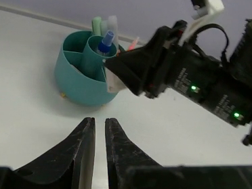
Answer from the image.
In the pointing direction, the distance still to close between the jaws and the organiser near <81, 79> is 24.2 cm.
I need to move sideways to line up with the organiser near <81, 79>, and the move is 4.4 cm left.
